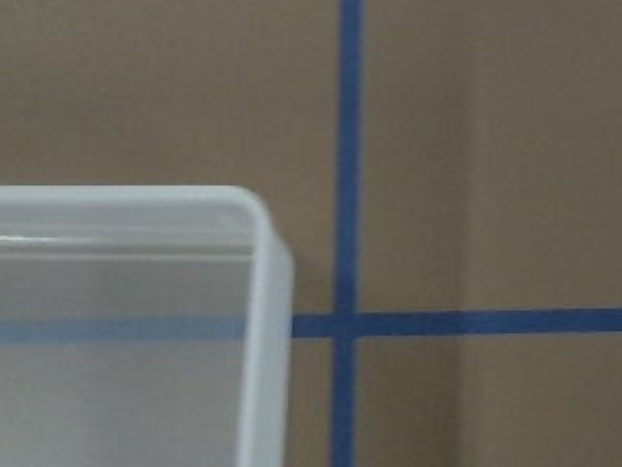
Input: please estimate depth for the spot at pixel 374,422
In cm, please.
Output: 41
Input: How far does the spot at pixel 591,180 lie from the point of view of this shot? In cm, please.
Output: 41
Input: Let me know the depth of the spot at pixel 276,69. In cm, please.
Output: 43
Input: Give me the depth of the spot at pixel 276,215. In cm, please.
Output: 43
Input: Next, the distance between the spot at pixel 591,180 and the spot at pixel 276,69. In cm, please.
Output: 15
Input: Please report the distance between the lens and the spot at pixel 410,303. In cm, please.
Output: 41
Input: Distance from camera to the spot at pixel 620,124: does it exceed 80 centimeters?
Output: No
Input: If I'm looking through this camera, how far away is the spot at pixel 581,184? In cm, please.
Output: 41
